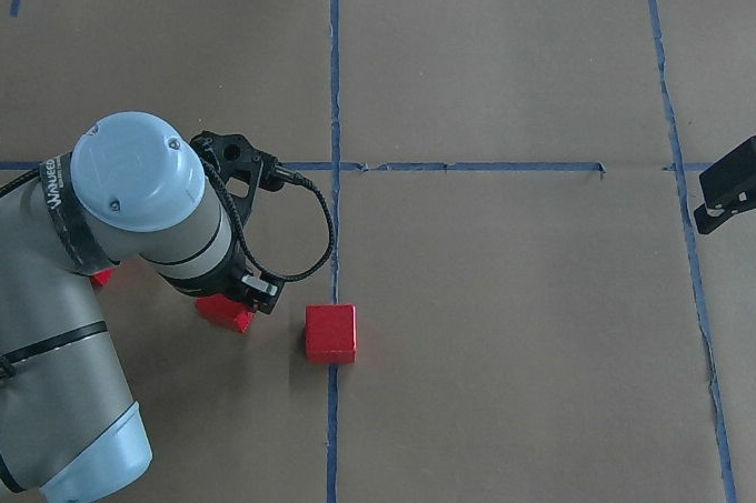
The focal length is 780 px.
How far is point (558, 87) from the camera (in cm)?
93.8
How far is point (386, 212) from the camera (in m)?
0.879
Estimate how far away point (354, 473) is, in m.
0.774
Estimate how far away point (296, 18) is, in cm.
97.4
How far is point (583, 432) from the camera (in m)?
0.792
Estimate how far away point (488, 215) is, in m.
0.878
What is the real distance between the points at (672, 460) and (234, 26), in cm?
70.7
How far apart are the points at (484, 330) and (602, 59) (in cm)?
38.0
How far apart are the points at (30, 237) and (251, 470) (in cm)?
37.1
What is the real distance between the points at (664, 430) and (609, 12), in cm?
51.9
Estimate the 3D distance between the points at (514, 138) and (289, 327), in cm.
34.3
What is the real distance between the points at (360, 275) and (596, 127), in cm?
33.8
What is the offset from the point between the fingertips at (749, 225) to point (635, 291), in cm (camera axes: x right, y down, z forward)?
-1.3, 6.2, 21.9
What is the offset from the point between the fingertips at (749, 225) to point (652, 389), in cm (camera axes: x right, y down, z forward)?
-0.9, 16.3, 18.2
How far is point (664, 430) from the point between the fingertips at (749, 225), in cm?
26.1
